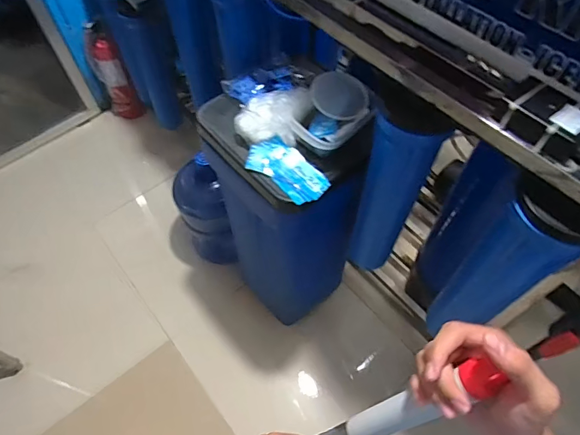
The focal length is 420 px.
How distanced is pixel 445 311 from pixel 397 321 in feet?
2.097

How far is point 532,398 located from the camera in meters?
0.299

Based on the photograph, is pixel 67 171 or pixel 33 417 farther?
pixel 67 171

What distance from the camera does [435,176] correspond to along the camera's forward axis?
1726mm

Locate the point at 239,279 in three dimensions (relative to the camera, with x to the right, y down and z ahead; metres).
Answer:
(-0.195, 0.241, 1.621)

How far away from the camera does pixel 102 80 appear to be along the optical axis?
187.4 centimetres

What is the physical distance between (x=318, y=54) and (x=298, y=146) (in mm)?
392

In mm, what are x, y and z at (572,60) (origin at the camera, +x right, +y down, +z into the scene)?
(357, -198, 540)

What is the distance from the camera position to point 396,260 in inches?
63.08

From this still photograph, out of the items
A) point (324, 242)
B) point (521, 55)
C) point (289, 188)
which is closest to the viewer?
point (521, 55)

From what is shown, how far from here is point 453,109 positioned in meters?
0.569

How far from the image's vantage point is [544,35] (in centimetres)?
54.8

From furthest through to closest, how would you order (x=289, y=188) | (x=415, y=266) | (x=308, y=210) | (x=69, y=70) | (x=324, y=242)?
(x=69, y=70) > (x=415, y=266) > (x=324, y=242) > (x=308, y=210) > (x=289, y=188)

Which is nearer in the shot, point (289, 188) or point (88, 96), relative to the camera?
point (289, 188)

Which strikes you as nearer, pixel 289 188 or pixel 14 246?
pixel 289 188

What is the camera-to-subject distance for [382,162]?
2.490 feet

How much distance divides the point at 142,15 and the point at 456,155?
1.227m

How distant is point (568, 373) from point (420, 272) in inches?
29.67

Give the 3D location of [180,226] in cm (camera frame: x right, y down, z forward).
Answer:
(-43.5, 3.6, 166.5)

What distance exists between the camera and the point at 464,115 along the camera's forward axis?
1.840ft

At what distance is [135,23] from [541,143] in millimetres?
1367

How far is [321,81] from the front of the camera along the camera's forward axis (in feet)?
2.650

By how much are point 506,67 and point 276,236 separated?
0.570 m
